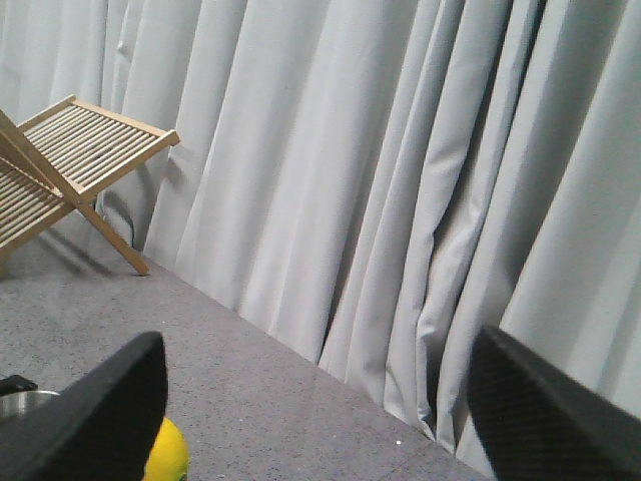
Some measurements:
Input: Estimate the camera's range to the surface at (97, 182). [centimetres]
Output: 80.6 centimetres
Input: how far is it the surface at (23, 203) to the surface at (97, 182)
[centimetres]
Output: 12.3 centimetres
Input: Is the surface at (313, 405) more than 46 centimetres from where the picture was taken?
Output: yes
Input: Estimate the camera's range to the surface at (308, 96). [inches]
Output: 31.5 inches
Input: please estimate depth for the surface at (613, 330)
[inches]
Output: 21.2 inches
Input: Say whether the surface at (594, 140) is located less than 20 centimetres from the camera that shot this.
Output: no
